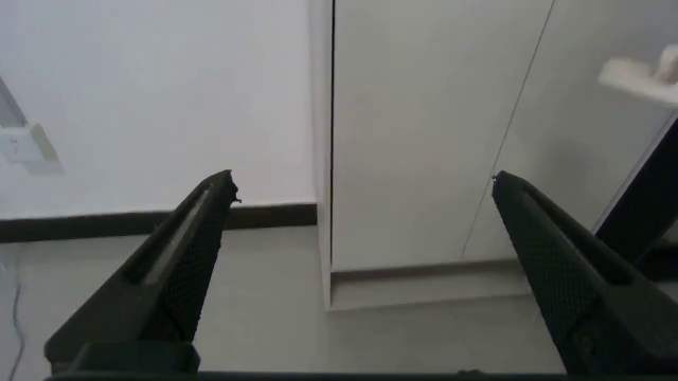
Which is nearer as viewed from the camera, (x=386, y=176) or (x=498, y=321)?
(x=386, y=176)

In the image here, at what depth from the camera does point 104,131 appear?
1.925ft

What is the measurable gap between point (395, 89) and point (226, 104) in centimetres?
33.7

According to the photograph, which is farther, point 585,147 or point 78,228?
point 78,228

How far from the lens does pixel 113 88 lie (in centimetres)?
54.7

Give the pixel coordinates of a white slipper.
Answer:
(641, 78)

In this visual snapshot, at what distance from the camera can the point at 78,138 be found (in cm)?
58.7

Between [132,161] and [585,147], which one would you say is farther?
[132,161]

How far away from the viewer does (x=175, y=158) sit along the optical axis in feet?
2.070

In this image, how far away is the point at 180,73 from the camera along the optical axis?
0.547 metres

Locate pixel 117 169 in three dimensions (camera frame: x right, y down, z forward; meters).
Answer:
(-0.405, -0.045, 0.630)

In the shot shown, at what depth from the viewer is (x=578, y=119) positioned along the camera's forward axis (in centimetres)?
40.8

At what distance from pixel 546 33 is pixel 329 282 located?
1.412 feet

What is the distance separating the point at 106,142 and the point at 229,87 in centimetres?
24.3

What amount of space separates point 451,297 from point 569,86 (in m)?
0.408

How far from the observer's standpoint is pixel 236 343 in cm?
56.5

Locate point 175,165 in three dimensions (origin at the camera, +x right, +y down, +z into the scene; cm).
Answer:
(-30.1, -5.4, 64.0)

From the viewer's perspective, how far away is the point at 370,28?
1.049ft
